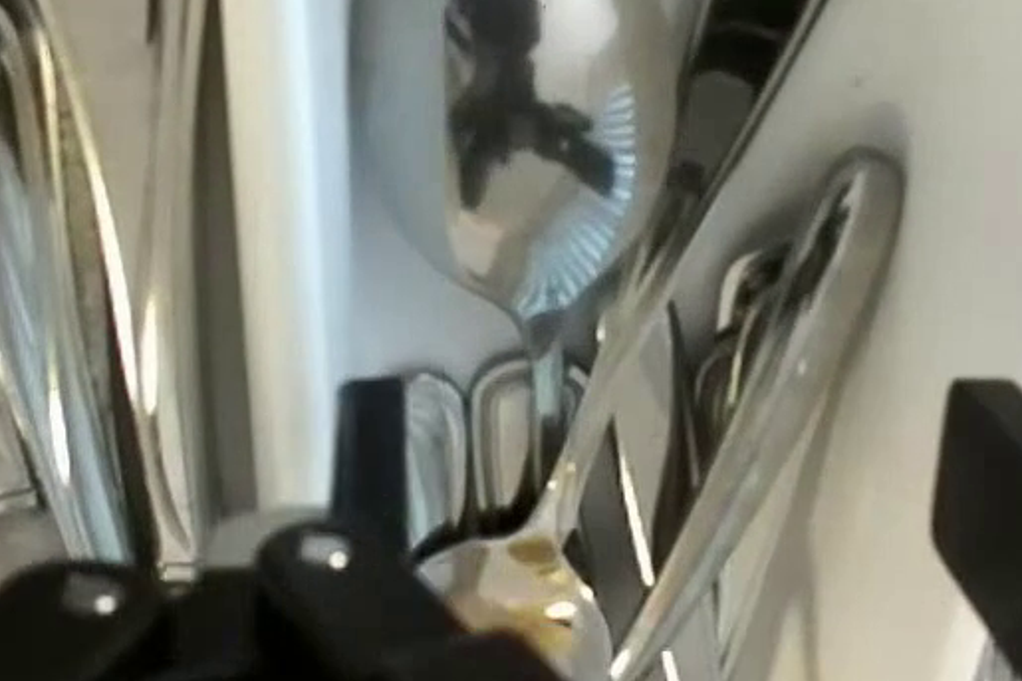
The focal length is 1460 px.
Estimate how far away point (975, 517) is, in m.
0.155
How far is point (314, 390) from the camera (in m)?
0.185
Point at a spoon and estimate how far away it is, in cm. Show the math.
Position in the image: (514, 74)
Opposite edges: (389, 205), (671, 56)
Apparent span = √((671 − 389)² + (205 − 56)²) = 319 px
Actual span ≈ 4.1 cm
Depth = focal length × actual span / apparent span = 1460 × 4.1 / 319 = 18.8 cm
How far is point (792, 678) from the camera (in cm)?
24.5
